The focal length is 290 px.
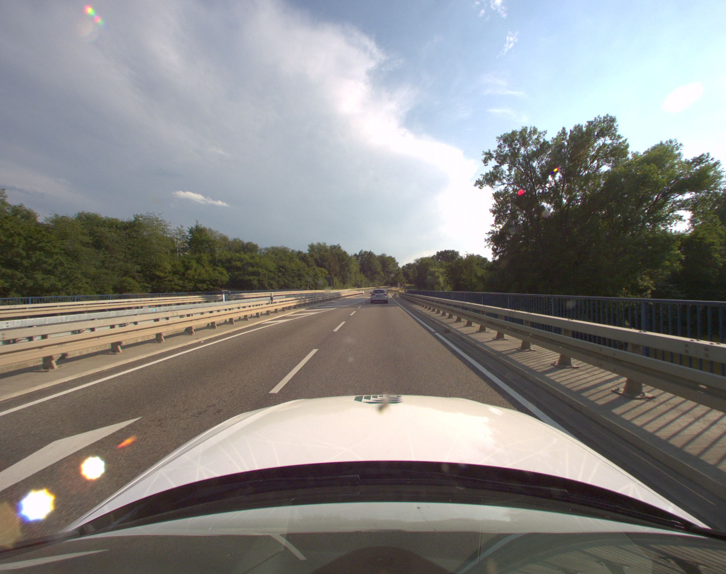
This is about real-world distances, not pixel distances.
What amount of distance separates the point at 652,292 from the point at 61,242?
9864cm

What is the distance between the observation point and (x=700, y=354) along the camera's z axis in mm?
2732

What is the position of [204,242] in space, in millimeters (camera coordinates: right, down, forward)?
(-40240, -11232, 75160)

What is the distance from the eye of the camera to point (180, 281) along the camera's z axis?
216ft

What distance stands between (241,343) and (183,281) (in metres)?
70.1

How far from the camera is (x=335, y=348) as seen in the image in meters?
7.28

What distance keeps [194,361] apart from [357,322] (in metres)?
7.51

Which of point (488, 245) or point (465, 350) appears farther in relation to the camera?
point (488, 245)

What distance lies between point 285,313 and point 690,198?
71878mm

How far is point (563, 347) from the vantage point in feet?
14.7

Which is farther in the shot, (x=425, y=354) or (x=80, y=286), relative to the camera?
(x=80, y=286)

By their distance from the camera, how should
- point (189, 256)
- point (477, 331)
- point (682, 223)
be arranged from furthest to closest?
point (189, 256), point (682, 223), point (477, 331)

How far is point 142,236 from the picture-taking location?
214 feet

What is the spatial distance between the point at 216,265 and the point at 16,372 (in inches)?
3094

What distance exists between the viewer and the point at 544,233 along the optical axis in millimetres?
44940

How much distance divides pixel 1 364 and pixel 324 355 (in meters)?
5.10

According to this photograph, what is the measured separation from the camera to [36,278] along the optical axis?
41.3 metres

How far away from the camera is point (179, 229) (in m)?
78.6

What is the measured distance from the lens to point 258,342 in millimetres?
8424

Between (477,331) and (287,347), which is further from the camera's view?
(477,331)

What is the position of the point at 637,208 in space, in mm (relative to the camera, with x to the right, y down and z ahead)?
(47907, -13520, 48420)

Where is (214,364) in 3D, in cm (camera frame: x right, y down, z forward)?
(-303, 158, 605)

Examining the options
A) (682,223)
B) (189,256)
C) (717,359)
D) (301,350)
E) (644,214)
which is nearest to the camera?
(717,359)
